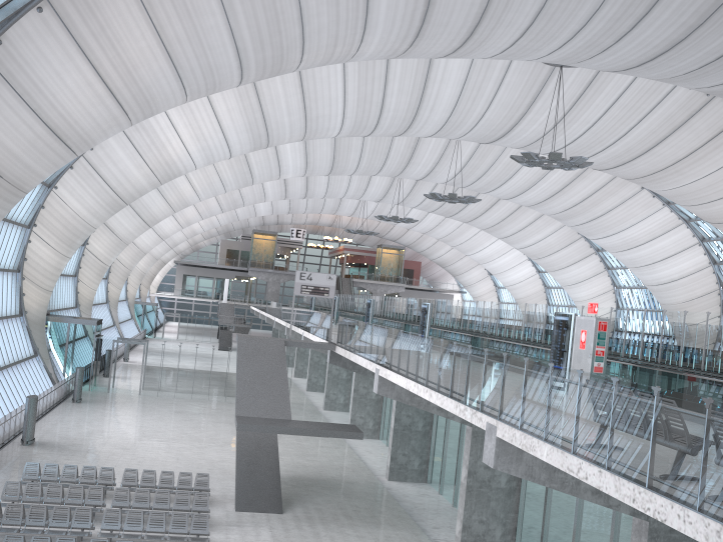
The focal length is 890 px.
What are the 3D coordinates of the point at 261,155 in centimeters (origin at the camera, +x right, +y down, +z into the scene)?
(-703, -816, 6321)

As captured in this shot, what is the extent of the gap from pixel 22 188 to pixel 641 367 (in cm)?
2068

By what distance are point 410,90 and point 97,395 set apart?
2382 cm

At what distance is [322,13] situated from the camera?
2815cm

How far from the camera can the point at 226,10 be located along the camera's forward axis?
2665cm

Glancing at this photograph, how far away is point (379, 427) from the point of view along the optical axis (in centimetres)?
4399

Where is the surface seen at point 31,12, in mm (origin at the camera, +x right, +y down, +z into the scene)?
(-8831, -6922, 24197)

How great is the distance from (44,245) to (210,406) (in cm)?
1241

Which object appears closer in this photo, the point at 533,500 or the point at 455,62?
the point at 533,500

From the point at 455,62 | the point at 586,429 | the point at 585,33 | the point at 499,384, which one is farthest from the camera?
the point at 455,62

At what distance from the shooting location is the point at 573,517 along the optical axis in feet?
68.4

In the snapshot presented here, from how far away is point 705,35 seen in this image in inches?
1228

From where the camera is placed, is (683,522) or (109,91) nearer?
(683,522)

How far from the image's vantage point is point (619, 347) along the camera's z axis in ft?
77.5

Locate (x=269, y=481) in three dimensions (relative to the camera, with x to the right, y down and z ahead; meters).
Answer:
(-2.93, 6.75, 28.29)

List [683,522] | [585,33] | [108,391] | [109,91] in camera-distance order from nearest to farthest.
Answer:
[683,522]
[109,91]
[585,33]
[108,391]

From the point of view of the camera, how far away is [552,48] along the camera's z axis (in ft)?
109

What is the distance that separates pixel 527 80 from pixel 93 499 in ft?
101

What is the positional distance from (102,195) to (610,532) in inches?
1332

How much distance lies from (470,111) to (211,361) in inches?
810

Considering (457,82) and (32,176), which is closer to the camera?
(32,176)

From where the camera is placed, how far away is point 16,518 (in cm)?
2141

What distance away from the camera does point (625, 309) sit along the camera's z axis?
23512 mm
